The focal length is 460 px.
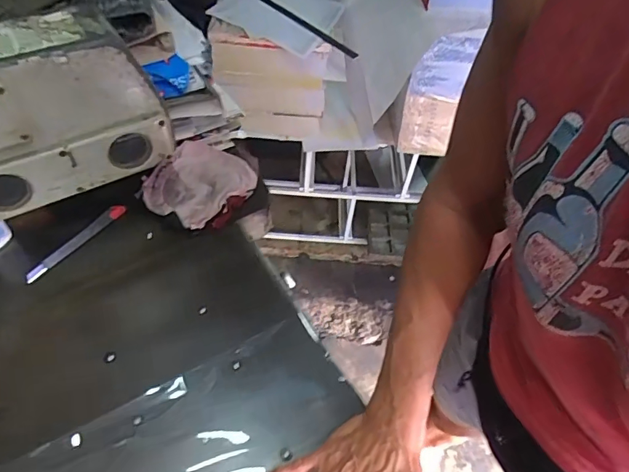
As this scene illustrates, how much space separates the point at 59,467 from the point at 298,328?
11.10 inches

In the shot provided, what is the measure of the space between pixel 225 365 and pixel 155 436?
0.102 meters

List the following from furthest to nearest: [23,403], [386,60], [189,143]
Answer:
[386,60], [189,143], [23,403]

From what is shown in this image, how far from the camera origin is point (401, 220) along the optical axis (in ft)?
6.009

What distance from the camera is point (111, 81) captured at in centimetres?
48.3

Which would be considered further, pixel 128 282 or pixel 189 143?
pixel 189 143

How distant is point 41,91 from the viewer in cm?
44.8

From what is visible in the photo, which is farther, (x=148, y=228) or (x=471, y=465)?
(x=471, y=465)

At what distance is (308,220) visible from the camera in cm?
197.6

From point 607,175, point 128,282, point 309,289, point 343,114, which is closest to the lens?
point 607,175

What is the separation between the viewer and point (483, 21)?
40.66 inches

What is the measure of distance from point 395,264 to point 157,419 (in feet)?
4.204

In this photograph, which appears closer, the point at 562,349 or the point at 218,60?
the point at 562,349

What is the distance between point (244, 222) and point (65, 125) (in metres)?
0.284

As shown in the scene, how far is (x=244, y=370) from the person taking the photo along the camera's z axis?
53.2 centimetres

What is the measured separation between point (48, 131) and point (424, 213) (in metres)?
0.393

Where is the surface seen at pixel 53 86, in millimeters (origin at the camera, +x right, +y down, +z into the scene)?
(-258, -147, 453)

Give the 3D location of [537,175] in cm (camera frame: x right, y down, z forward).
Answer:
(13.3, -3.6, 27.4)

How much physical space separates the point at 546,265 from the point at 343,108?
1052mm

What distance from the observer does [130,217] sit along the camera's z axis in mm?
661

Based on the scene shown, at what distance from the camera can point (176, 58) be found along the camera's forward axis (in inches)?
25.52

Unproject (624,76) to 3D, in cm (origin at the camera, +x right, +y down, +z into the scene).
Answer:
(14.5, -7.4, 21.4)

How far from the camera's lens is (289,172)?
6.829 ft
